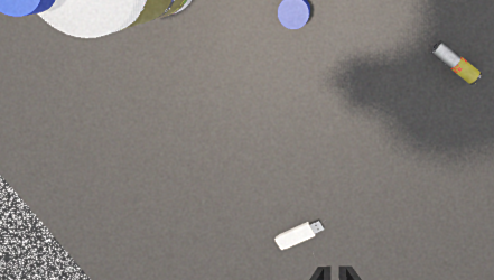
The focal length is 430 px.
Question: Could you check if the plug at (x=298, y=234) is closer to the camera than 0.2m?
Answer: no

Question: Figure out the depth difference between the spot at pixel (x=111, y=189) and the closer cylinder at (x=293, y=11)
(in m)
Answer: 0.138m

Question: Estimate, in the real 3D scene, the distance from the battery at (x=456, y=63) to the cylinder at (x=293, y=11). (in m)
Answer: 0.154m

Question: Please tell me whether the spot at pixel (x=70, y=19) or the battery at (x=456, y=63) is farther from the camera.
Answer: the battery at (x=456, y=63)

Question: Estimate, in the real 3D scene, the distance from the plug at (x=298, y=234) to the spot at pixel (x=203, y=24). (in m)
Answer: 0.238m

